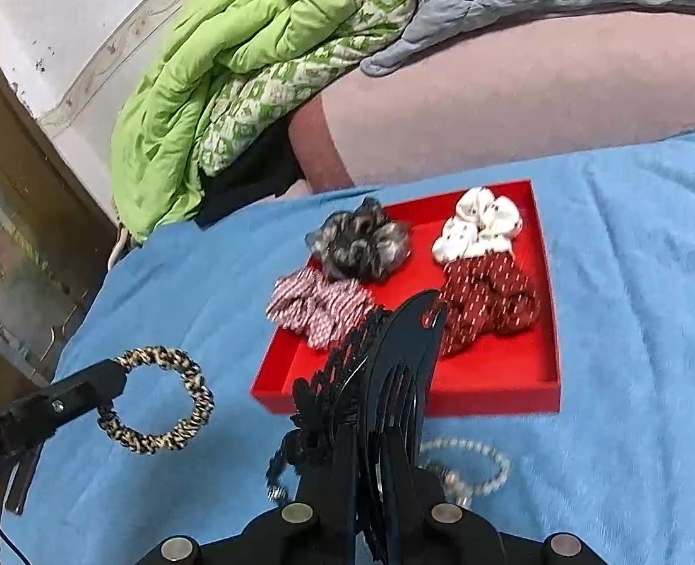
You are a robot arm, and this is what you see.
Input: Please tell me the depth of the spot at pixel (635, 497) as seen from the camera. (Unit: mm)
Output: Roughly 145 mm.
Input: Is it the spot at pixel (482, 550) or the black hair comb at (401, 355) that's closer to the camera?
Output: The spot at pixel (482, 550) sits closer.
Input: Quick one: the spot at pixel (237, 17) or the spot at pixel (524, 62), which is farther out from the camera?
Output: The spot at pixel (237, 17), by depth.
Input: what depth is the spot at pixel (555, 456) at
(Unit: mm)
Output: I'd estimate 190 mm.
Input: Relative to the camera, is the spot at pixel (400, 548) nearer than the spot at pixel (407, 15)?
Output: Yes.
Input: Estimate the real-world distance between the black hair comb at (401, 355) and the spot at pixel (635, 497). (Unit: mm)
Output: Straight line: 165 mm.
